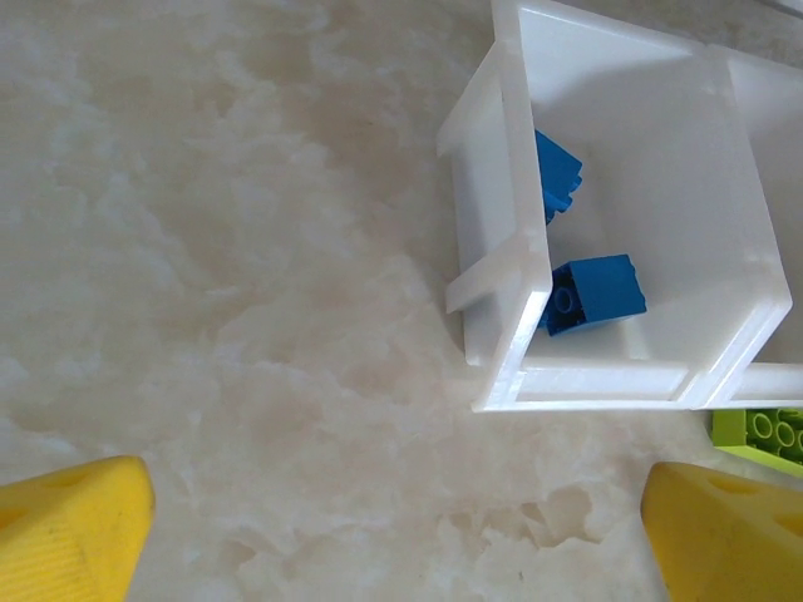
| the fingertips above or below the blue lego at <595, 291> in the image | below |
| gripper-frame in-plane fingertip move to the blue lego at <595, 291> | right 9.7 cm, down 2.8 cm |
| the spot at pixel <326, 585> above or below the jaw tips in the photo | below |
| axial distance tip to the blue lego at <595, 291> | 15.0 cm |
